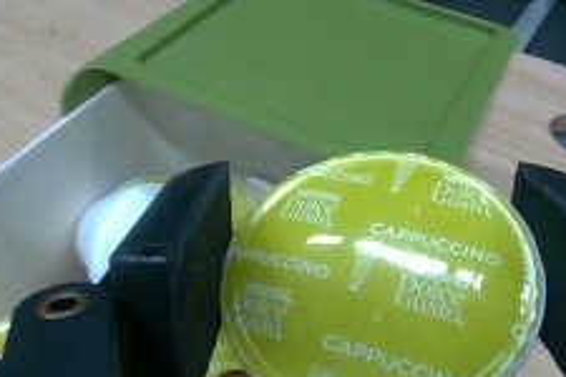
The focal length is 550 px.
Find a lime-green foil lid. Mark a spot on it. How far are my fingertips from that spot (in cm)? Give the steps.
Where the fingertips would meet: pixel (359, 212), depth: about 11.2 cm
Lime-green foil lid: pixel (381, 300), depth: about 7.5 cm
Forward = object depth - fingertip depth = 7.5 - 11.2 = -3.7 cm
Right of the fingertips: about 0.0 cm
Down from the fingertips: about 1.0 cm
Straight-line distance = sqrt(forward^2 + right^2 + down^2) = sqrt((-3.7)^2 + 0.0^2 + 1.0^2) = 3.8 cm
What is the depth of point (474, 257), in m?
0.07
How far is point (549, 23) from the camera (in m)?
1.72
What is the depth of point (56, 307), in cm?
6.6
